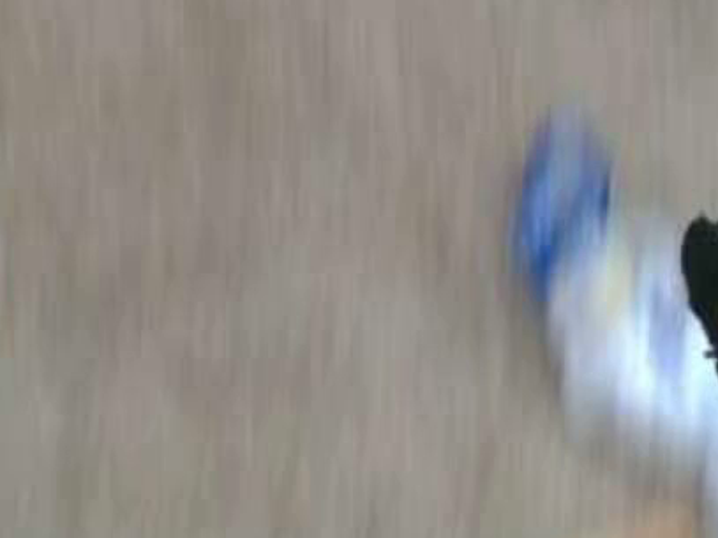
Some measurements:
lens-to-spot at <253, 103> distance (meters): 0.464
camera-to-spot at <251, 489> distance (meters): 0.371
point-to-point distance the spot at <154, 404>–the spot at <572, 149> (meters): 0.281
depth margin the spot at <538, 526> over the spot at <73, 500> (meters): 0.063
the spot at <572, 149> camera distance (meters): 0.523
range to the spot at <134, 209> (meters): 0.412
